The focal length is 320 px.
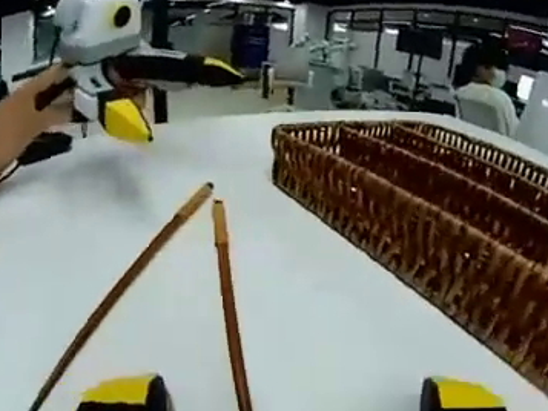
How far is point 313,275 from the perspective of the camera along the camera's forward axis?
18.7cm

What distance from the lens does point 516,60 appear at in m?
1.987

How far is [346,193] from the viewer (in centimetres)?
21.3

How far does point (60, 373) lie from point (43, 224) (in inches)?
6.58

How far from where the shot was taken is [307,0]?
539.4 cm

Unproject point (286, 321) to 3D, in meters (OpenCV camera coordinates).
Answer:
(0.006, 0.057, 0.154)

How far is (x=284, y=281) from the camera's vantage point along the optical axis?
181 mm

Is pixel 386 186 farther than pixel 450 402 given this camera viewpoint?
Yes

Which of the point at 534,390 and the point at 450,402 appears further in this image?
the point at 534,390

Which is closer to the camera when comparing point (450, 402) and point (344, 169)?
point (450, 402)

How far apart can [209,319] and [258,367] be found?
3.9 cm

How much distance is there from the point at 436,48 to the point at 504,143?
3507 millimetres

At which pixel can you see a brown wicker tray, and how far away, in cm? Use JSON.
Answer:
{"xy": [487, 240], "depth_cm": 12.7}

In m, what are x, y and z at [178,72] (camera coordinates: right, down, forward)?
(-0.100, -0.141, 0.313)

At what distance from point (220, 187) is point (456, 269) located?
213mm

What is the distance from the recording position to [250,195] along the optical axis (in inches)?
11.13

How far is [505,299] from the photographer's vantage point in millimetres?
118

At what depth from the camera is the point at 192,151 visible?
1.303ft
